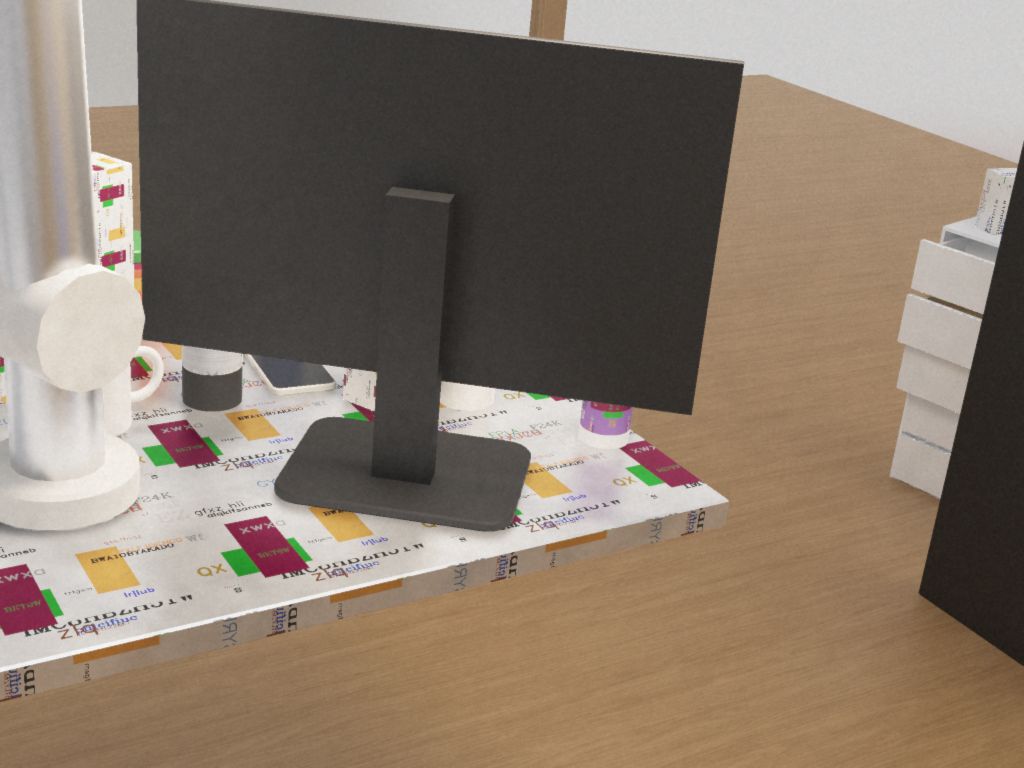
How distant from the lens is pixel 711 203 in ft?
4.04

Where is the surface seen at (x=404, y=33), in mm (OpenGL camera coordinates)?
(-89, 290, -1211)

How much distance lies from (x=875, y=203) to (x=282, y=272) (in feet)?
15.12

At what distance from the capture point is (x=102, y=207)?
1.48 metres

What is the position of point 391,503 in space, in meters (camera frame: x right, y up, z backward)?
(-0.108, -0.107, -1.308)

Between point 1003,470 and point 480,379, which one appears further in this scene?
point 1003,470

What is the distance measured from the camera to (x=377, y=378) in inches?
51.58

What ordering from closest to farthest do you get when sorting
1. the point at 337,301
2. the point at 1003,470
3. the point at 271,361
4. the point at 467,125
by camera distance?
the point at 467,125
the point at 337,301
the point at 271,361
the point at 1003,470

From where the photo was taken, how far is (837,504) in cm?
330.9

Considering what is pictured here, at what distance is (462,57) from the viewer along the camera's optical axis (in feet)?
3.98

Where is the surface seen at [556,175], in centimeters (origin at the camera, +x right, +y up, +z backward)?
(3.8, 17.6, -124.0)

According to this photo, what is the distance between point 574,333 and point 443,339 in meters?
0.12

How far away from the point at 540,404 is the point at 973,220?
2.03 meters

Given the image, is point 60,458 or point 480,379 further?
point 480,379

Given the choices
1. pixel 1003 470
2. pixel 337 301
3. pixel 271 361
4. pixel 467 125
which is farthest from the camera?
pixel 1003 470

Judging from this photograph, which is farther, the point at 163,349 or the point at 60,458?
the point at 163,349

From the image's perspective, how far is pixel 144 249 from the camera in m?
1.32

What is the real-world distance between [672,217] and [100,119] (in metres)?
4.92

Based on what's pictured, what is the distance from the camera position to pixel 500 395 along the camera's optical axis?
1563 millimetres

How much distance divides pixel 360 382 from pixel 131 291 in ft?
1.12

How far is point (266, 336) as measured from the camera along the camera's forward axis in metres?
1.34

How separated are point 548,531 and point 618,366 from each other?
0.16 m

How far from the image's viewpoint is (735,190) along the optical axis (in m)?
5.59
